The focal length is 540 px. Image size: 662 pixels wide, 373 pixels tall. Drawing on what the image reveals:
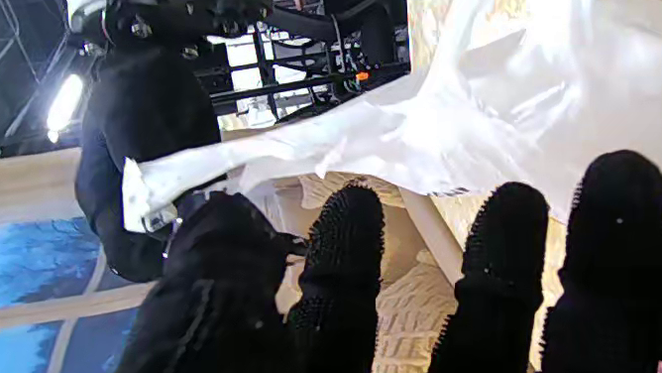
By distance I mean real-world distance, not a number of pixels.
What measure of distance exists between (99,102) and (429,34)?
577 millimetres

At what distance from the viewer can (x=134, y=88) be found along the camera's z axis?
0.290 metres

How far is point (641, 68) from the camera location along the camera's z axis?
0.696 feet

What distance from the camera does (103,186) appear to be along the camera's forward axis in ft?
0.926

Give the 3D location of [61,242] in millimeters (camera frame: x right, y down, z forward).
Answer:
(-438, 95, 952)

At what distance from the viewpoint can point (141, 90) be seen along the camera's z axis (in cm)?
29.0

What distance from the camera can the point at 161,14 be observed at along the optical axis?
30.4cm

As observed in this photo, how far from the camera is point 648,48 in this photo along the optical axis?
8.34 inches

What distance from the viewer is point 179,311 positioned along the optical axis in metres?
0.075

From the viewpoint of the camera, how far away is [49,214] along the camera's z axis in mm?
1034

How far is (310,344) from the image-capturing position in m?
0.113

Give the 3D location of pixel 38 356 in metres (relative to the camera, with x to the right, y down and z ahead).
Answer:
(-0.353, 0.209, 0.698)

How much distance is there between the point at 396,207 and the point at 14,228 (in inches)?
25.93

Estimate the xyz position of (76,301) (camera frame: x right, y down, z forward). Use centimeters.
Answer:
(-35.0, 16.1, 79.8)
